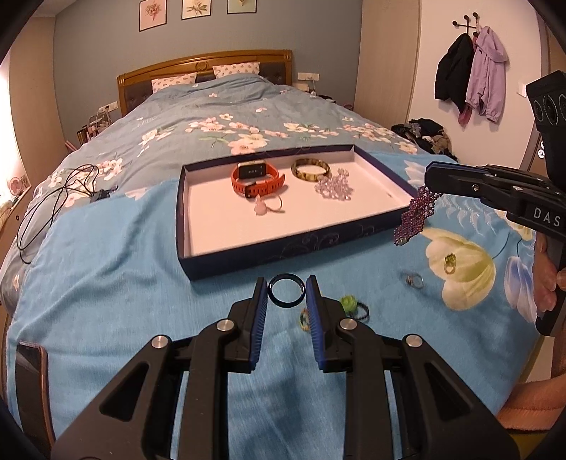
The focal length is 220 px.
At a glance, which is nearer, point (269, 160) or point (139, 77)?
point (269, 160)

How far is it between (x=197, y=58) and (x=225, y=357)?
2340 mm

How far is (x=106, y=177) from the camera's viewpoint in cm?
55.1

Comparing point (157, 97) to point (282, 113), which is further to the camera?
point (157, 97)

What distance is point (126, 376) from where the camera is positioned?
0.145 feet

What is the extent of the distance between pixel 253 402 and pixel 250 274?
0.369 feet

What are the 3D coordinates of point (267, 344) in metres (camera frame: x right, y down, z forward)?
(-0.011, 0.085, 0.146)

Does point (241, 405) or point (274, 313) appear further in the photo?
point (274, 313)

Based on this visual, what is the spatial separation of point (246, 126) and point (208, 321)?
772mm

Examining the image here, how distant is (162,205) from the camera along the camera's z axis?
26.2 cm

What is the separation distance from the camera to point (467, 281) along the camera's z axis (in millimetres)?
179

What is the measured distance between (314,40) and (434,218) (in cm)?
247.8

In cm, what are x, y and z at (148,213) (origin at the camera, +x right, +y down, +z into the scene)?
(-17.6, -2.0, 24.7)

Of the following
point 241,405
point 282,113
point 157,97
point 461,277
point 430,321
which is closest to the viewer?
point 241,405

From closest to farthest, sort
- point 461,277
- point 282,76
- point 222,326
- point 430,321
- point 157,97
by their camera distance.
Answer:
point 222,326 → point 430,321 → point 461,277 → point 157,97 → point 282,76

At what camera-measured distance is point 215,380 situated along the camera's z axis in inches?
1.97

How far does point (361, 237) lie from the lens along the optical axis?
231 millimetres

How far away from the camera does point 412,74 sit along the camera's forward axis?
134.8cm

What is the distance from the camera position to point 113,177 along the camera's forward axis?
543 millimetres

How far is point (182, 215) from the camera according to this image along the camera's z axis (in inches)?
8.56

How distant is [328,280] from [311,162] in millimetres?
227

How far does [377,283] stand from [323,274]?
54 mm

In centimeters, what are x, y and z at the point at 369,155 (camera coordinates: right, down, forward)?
(14.7, -12.6, 33.6)
